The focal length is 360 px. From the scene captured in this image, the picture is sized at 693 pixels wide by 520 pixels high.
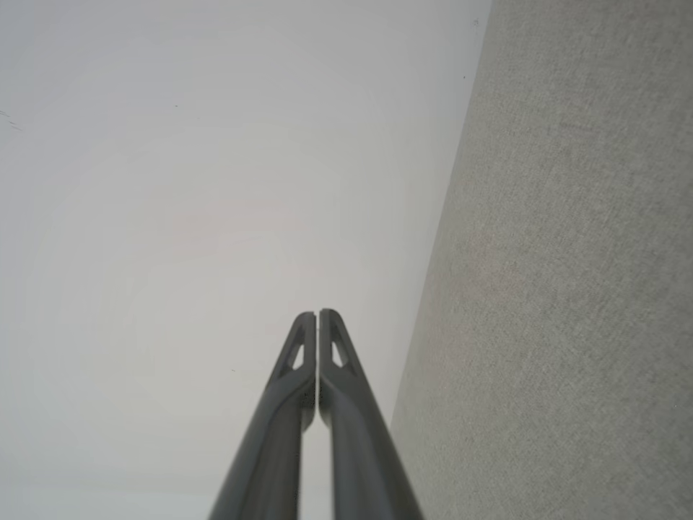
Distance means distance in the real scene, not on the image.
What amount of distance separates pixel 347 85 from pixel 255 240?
10.63 inches

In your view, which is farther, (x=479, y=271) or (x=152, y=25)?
(x=152, y=25)

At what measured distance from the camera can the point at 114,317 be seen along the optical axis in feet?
1.967

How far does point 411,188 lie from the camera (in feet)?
1.888

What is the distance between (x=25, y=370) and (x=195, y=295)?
1.229 ft

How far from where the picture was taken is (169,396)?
696 millimetres

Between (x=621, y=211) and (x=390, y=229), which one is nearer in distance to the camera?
(x=621, y=211)

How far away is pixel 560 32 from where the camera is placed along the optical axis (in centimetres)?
21.8

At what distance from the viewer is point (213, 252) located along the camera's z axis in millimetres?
575

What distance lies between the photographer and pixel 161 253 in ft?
1.853

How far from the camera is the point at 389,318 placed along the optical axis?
0.671 metres

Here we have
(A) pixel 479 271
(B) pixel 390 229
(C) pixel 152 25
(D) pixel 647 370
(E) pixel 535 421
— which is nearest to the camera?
(D) pixel 647 370

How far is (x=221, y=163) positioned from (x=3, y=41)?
321 mm

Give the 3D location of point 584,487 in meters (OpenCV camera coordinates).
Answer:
(0.118, 0.114, 0.186)

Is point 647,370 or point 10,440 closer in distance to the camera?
point 647,370

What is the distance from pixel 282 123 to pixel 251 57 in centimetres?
9.4

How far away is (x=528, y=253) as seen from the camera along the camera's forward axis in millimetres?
236

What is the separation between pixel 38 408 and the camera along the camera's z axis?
2.128ft

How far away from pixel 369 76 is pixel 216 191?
0.280m

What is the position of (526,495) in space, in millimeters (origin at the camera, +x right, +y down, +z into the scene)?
(111, 146, 229)

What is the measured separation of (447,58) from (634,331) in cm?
46.8

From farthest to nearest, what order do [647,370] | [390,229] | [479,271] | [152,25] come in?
[390,229]
[152,25]
[479,271]
[647,370]

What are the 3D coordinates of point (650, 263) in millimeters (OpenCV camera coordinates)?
(125, 1, 156)
